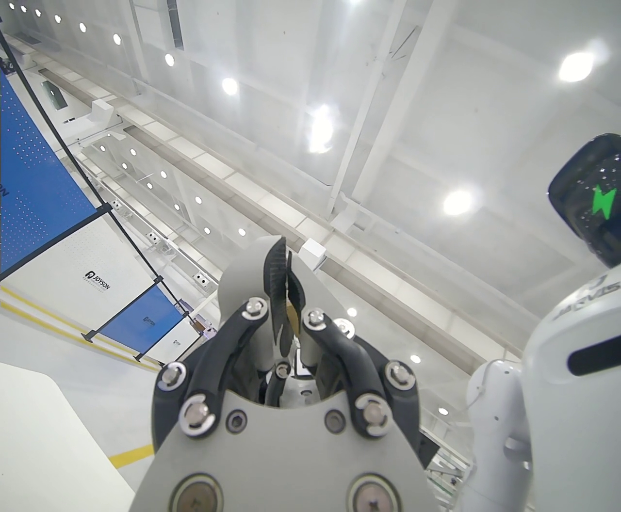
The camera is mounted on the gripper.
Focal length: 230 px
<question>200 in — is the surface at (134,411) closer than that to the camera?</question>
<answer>yes</answer>
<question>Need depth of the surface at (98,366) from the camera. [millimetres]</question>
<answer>2412 mm or so.</answer>
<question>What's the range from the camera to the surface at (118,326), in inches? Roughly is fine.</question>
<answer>I'd say 123 in.</answer>
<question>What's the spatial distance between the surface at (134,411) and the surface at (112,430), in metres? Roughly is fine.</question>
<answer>0.66 m</answer>
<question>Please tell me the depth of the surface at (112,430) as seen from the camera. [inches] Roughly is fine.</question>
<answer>Close to 69 in.</answer>
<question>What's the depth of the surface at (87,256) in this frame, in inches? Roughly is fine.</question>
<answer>87 in.</answer>
